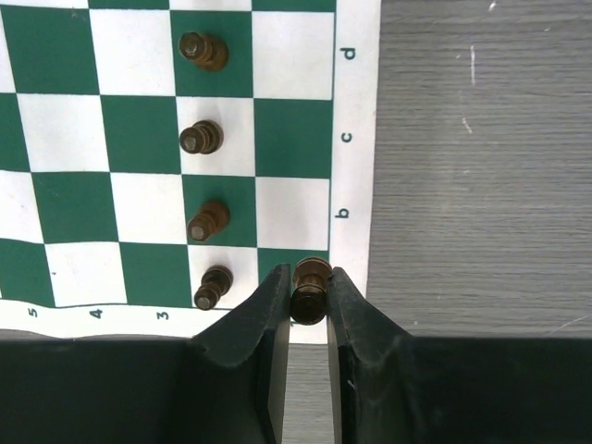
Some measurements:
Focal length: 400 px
What's the distance to the spot at (21, 326) from the camera position? approx. 0.235 m
i need the depth for the spot at (18, 116) approx. 0.201 m
The spot at (243, 316) is how far from the camera? approx. 0.093 m
checking depth order, the spot at (228, 348) or the spot at (154, 165) nearer the camera? the spot at (228, 348)
Looking at this photo, what's the depth of the spot at (496, 215)? approx. 0.195 m
What distance separates the spot at (32, 261) from the camera? approx. 0.223 m
